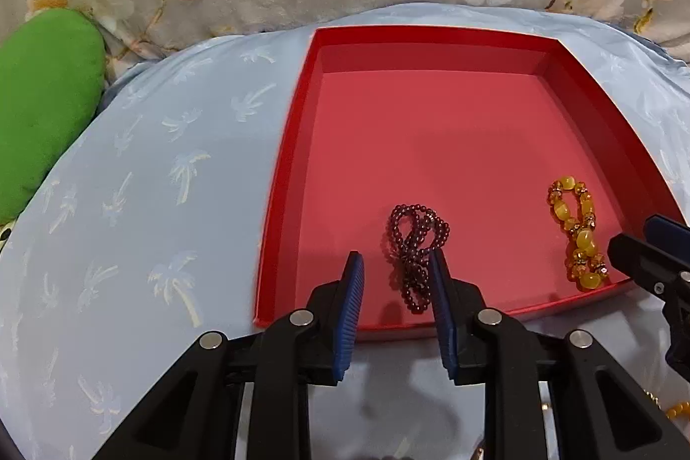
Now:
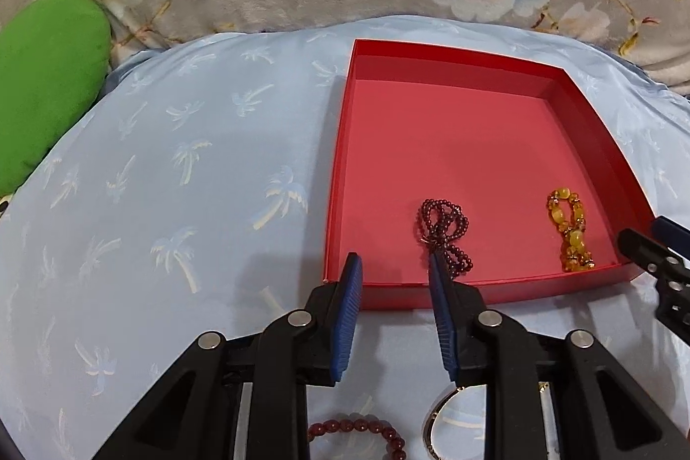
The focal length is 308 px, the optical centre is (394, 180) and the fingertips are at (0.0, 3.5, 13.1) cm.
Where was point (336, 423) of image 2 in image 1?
out of view
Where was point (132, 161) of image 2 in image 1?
[129, 179]
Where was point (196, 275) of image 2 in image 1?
[197, 305]
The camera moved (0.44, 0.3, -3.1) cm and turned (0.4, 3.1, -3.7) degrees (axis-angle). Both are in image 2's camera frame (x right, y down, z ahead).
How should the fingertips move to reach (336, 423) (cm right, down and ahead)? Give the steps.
In image 1: out of view, so can't triangulate
Depth ≈ 12.0 cm
Right of the camera ≈ -3.0 cm
Down from the camera ≈ 12.6 cm
From the fingertips = (right, down, depth) − fingertips = (-3.0, 12.6, 12.0) − (0.0, 3.5, 13.1) = (-3.0, 9.1, -1.1) cm
Between the fingers? no
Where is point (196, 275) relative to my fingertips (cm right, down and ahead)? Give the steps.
In image 1: (197, 305)
Lens distortion: too large to triangulate
Depth ≈ 16.2 cm
Right of the camera ≈ -12.8 cm
Down from the camera ≈ 6.1 cm
From the fingertips = (right, down, depth) − fingertips = (-12.8, 6.1, 16.2) − (0.0, 3.5, 13.1) = (-12.8, 2.6, 3.1) cm
Between the fingers? no
